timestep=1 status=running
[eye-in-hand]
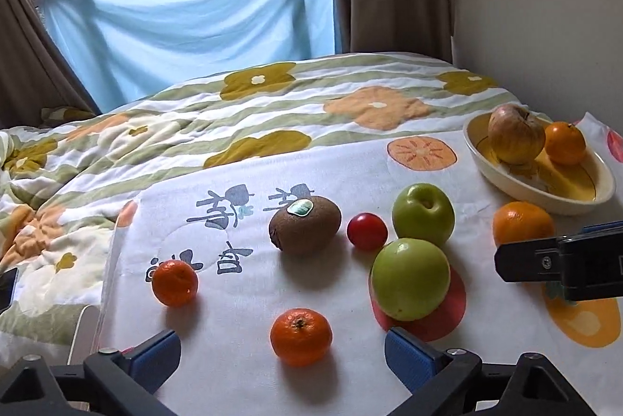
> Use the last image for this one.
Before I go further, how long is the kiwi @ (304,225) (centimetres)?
6.1 centimeters.
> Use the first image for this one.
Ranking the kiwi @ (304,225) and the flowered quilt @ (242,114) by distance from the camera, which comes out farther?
The flowered quilt.
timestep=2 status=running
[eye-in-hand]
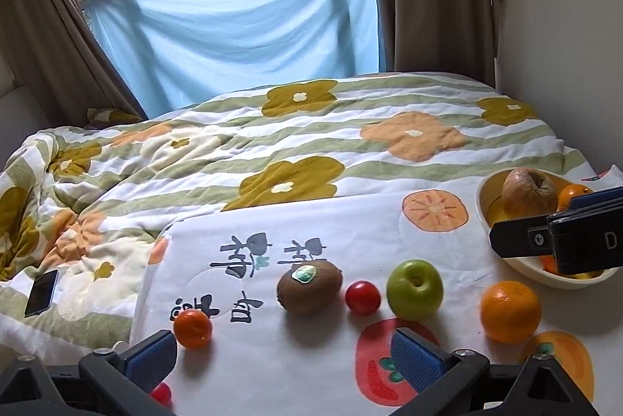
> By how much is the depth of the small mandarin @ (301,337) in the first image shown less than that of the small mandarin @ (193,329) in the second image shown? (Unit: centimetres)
9.5 centimeters.
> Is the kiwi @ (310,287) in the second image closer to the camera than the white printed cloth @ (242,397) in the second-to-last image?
No.
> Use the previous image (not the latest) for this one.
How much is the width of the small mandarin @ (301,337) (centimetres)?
3.8 centimeters.
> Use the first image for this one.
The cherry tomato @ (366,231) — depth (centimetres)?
27.1 centimeters.
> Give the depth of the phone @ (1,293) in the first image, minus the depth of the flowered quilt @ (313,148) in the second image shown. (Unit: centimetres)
-29.8 centimeters.
